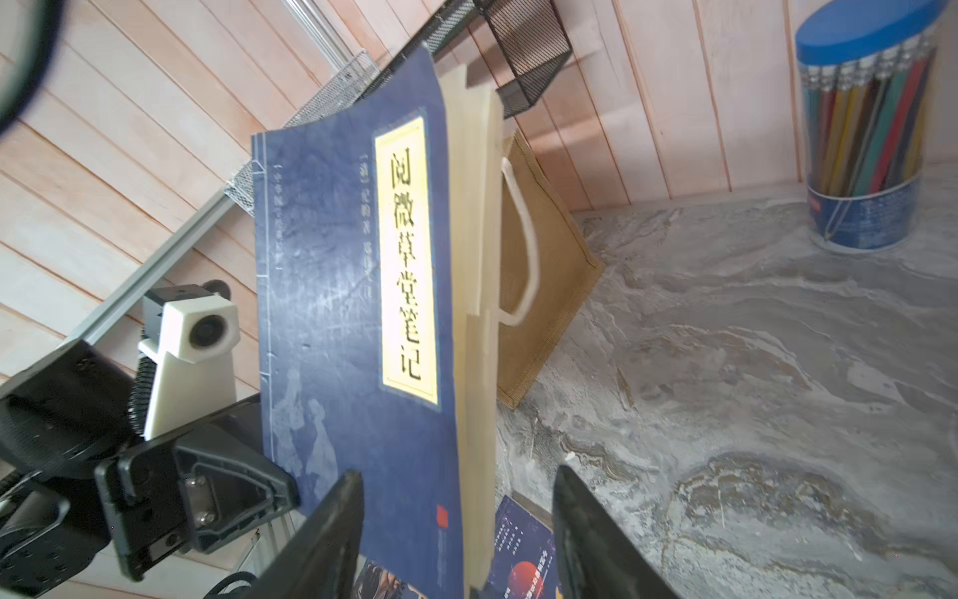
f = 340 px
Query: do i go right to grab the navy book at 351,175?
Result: no
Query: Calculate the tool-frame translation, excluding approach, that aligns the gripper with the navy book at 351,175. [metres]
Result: The sideways and vertical offset from the gripper's axis to the navy book at 351,175 is 0.048 metres left and 0.066 metres up.
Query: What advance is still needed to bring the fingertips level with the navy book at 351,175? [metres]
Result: The navy book at 351,175 lies ahead of the gripper tips, along the gripper axis, by 0.086 metres.
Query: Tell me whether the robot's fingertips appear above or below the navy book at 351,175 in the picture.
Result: In the picture, the robot's fingertips are below the navy book at 351,175.
